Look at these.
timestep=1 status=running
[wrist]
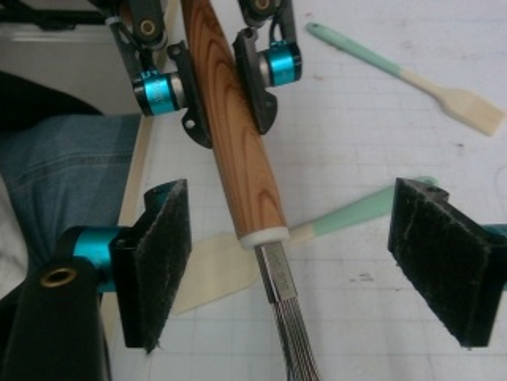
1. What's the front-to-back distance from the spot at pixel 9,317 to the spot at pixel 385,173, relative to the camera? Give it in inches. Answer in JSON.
{"result_in": 8.1}
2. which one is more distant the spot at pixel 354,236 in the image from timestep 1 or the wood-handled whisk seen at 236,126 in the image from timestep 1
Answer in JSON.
{"result": "spot at pixel 354,236 in the image from timestep 1"}
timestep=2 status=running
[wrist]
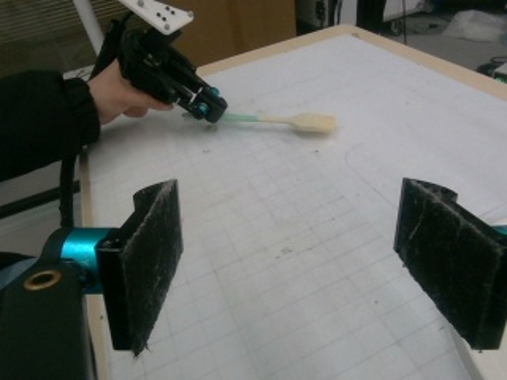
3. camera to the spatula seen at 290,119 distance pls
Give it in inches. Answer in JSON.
{"result_in": 16.8}
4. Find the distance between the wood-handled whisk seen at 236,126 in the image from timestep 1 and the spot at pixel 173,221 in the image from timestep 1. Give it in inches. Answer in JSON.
{"result_in": 2.2}
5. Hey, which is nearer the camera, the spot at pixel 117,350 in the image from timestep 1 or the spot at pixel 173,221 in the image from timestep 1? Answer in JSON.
{"result": "spot at pixel 173,221 in the image from timestep 1"}
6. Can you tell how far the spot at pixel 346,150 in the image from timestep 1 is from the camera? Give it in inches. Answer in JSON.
{"result_in": 11.1}
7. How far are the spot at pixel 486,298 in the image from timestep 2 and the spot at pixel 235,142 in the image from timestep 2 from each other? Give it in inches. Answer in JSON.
{"result_in": 15.2}
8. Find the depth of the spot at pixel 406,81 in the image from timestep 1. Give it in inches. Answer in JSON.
{"result_in": 12.6}
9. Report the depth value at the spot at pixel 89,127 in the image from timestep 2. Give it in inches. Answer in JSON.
{"result_in": 17.2}
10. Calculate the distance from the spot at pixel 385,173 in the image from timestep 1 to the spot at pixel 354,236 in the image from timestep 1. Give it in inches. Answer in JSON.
{"result_in": 2.4}
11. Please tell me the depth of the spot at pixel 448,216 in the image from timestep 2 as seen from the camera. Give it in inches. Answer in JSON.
{"result_in": 3.1}
